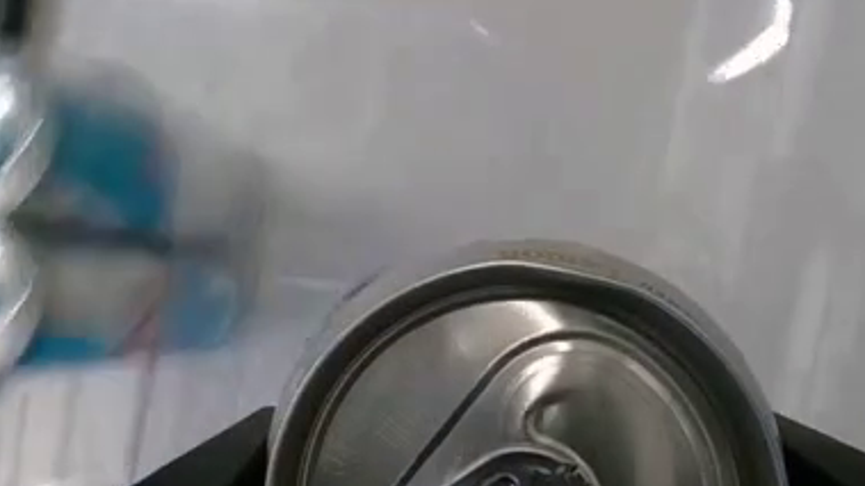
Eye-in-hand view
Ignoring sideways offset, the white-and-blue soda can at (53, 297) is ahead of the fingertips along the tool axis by 15.0 centimeters.
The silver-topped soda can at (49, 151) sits 22.1 centimeters from the gripper's fingertips.
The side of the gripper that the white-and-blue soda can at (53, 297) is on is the left.
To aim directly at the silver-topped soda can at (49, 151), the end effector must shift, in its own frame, up.
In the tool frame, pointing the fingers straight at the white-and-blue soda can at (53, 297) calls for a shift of 15.3 centimeters left and 2.7 centimeters down.
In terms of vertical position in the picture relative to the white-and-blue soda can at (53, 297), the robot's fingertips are further down.
